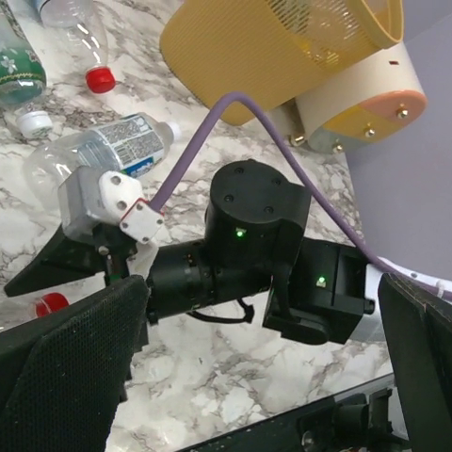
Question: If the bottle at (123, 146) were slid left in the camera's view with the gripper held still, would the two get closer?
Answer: no

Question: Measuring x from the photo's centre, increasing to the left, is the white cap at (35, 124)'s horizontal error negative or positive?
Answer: positive

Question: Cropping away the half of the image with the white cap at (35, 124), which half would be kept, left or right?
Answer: right

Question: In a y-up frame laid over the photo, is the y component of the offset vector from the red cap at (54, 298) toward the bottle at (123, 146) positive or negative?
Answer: positive

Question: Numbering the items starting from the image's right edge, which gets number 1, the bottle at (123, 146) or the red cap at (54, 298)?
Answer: the bottle

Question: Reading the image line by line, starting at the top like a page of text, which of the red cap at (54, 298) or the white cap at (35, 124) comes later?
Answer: the red cap

